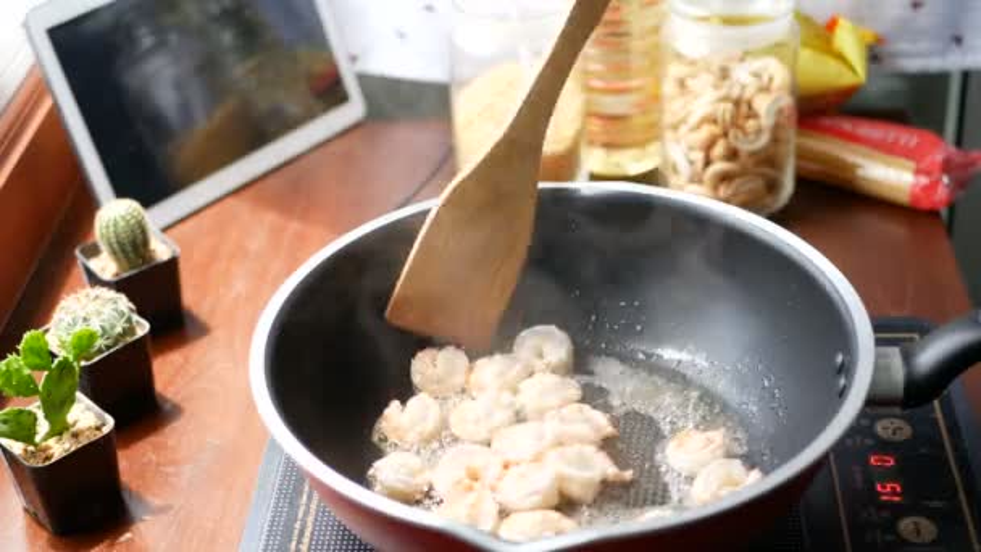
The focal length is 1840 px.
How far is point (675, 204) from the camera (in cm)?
95.1
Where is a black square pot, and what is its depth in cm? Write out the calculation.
Pixel: (123, 378)
Edges: (110, 414), (142, 320)
Size in the image = √((142 - 110)² + (414 - 320)²) = 99 px
Real size ≈ 5.0 cm
Depth = focal length · real size / size in the image = 1840 · 5.0 / 99 = 92.9 cm
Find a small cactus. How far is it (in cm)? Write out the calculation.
Pixel: (94, 317)
Edges: (49, 326), (134, 313)
Size in the image = √((134 - 49)² + (326 - 313)²) = 86 px
Real size ≈ 4.4 cm
Depth = focal length · real size / size in the image = 1840 · 4.4 / 86 = 94.1 cm
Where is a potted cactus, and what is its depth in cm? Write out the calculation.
Pixel: (108, 352)
Edges: (79, 291), (139, 415)
Size in the image = √((139 - 79)² + (415 - 291)²) = 138 px
Real size ≈ 7.0 cm
Depth = focal length · real size / size in the image = 1840 · 7.0 / 138 = 93.3 cm
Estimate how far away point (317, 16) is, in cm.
116.3
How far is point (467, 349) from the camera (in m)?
0.987
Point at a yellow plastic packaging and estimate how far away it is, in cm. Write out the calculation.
Pixel: (830, 62)
Edges: (815, 112), (844, 18)
Size in the image = √((844 - 815)² + (112 - 18)²) = 98 px
Real size ≈ 5.9 cm
Depth = focal length · real size / size in the image = 1840 · 5.9 / 98 = 110.8 cm
